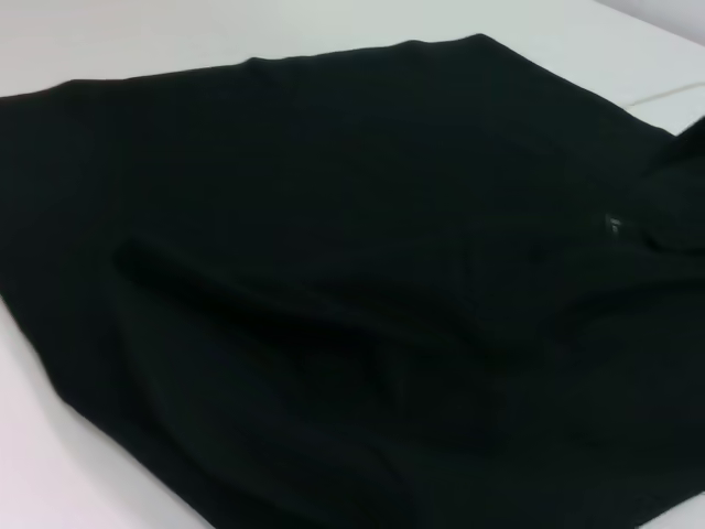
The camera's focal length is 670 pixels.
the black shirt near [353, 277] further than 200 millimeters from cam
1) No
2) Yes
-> 2
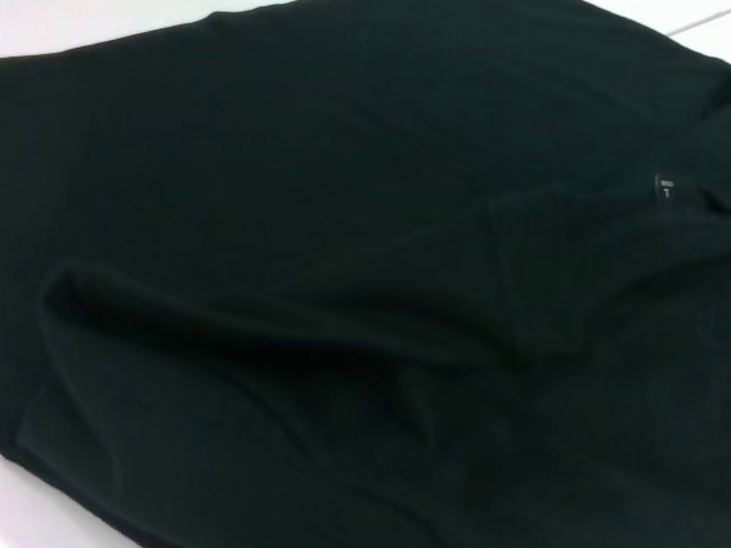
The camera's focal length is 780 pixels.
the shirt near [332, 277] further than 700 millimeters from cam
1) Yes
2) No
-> 2
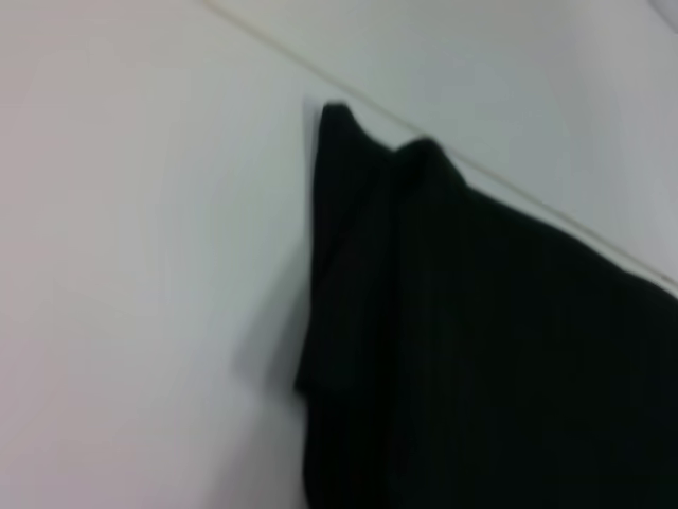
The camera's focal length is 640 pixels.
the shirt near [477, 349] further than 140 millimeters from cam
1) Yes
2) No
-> 1
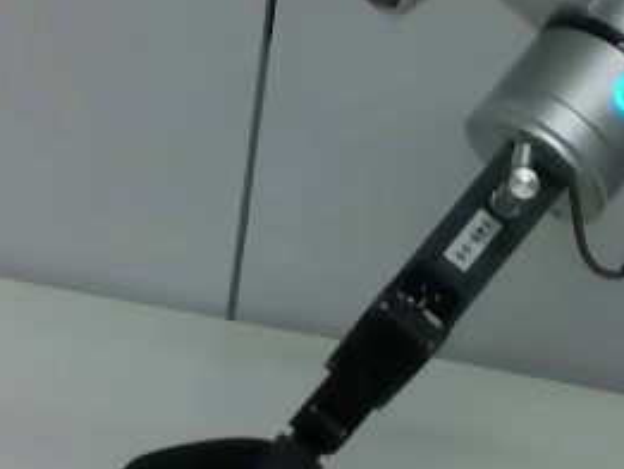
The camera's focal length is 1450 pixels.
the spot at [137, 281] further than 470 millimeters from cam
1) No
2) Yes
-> 2
